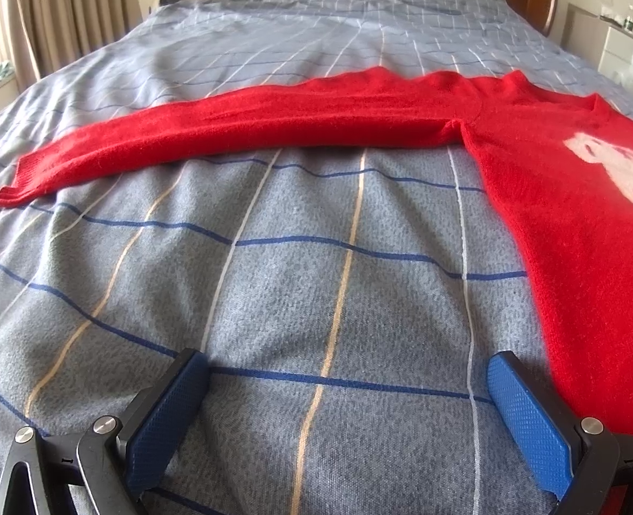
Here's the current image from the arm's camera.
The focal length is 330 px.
Determine whether pixel (268, 288) or pixel (109, 196) is closer to the camera.
Answer: Pixel (268, 288)
Pixel (450, 359) and the bare blanket at (297, 279): how much farther off is the second one?
Answer: About 2.2 cm
What is the depth value of the red sweater at (593, 225)?
Answer: About 11.7 cm
How far apart are the red sweater at (593, 225) and pixel (268, 288) in real space, point to point?
Answer: About 14.9 cm
How much more depth does pixel (343, 102) have than pixel (514, 428)?
Answer: About 14.1 cm
Give the depth of pixel (329, 162) relative to the camera.
Answer: About 16.6 cm
Check: pixel (217, 431) nearer than 20 cm to camera?
Answer: Yes
